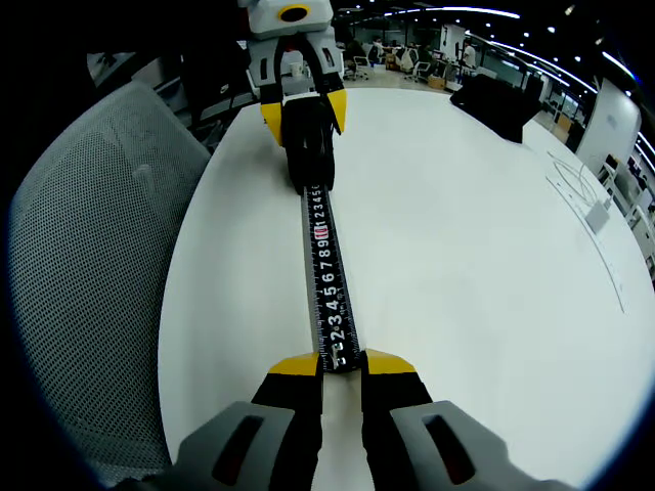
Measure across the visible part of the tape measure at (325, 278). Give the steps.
True size ≈ 2.4 cm
Edges: (309, 282), (344, 275)
Apparent size = √((344 − 309)² + (282 − 275)²) = 36 px
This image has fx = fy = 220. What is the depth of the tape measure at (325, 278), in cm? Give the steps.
Distance from the camera = focal length × true size ÷ apparent size = 220 × 2.4 ÷ 36 = 14.7 cm
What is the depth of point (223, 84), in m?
0.732
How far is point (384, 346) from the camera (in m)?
0.127
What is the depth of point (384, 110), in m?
0.352
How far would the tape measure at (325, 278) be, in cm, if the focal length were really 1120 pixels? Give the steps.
Distance from the camera = focal length × true size ÷ apparent size = 1120 × 2.4 ÷ 36 = 74.7 cm
